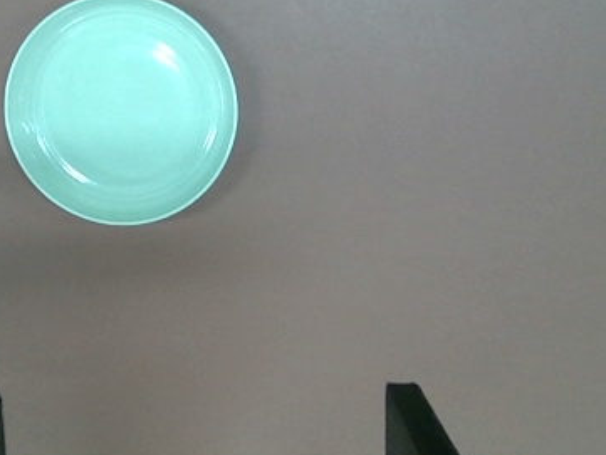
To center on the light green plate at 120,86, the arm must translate left.
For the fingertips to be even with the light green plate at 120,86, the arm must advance 42 cm.
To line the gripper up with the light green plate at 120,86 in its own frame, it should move 9 cm left and 8 cm up.
